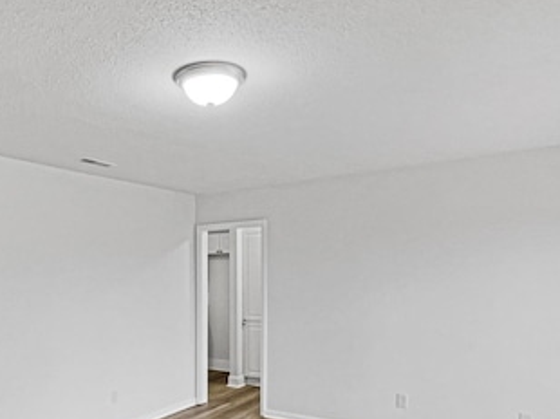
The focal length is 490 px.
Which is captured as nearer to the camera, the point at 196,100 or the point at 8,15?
the point at 8,15

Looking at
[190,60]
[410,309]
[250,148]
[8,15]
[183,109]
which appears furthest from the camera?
[410,309]

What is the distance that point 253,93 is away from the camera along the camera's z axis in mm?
2659

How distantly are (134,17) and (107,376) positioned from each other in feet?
11.3

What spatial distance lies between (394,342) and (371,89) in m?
2.64

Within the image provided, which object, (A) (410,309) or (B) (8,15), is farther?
(A) (410,309)

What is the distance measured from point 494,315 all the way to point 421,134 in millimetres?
1686

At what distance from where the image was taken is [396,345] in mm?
4543

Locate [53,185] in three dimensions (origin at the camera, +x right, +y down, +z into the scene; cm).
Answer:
(-193, -21, 393)

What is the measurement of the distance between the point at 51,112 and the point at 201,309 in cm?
330

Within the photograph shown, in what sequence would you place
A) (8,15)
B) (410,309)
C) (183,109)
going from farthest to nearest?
(410,309) → (183,109) → (8,15)

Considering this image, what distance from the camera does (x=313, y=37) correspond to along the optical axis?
211 centimetres

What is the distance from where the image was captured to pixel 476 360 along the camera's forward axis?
4.26m

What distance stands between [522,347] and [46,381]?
3.85m

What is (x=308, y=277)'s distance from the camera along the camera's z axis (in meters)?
5.00

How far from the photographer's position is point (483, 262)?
4349 mm

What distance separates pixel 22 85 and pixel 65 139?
0.93 meters

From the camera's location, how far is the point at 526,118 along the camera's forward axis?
345cm

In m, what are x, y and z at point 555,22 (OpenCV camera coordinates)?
(0.99, -0.66, 2.20)

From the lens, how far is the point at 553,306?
161 inches

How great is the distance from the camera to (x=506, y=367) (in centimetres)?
415

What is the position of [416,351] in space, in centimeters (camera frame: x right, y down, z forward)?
(118, 129, 446)

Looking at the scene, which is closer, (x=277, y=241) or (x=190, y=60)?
(x=190, y=60)
